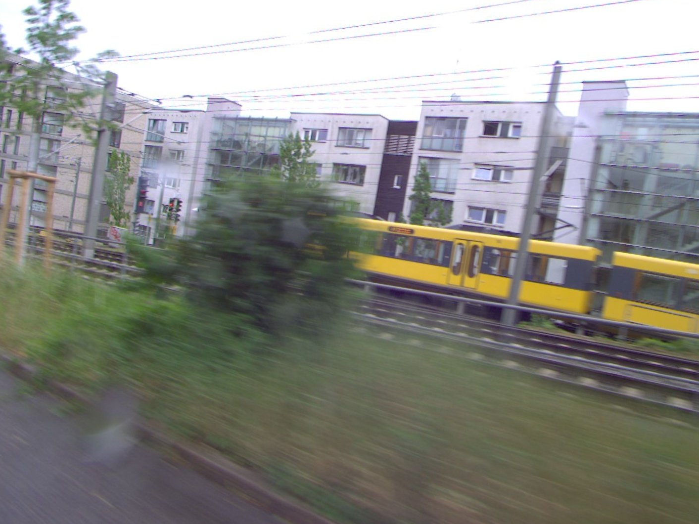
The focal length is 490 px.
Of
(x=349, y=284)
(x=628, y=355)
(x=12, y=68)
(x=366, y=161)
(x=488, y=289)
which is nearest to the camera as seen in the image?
(x=349, y=284)

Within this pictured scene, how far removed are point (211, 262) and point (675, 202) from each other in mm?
30382

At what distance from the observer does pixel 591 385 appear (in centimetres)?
731

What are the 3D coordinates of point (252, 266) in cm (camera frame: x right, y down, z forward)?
(-78, 3, 407)

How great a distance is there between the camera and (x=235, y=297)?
472 cm

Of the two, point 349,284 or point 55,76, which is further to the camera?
point 55,76

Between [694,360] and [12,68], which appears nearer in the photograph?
[12,68]

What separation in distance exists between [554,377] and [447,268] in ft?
47.7

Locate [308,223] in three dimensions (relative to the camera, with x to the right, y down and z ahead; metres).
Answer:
(-0.34, -0.31, 4.18)

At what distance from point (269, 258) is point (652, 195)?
28.0 meters

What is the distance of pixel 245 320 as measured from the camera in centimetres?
402

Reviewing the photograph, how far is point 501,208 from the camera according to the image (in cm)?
3016

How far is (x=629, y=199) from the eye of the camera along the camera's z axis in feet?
92.0

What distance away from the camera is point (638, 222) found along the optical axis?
2517cm

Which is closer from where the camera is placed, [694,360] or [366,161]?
[694,360]

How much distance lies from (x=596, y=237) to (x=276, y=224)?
26221 mm

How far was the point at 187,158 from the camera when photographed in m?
49.9

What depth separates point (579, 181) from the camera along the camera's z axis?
26.7 meters

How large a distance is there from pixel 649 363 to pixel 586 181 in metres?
20.2

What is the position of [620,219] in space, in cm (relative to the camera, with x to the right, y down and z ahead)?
(1482, -228, 2547)

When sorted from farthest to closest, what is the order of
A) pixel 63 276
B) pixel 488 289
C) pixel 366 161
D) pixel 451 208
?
1. pixel 366 161
2. pixel 451 208
3. pixel 488 289
4. pixel 63 276

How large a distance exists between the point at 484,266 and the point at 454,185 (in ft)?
41.5

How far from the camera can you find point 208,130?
47.1 metres
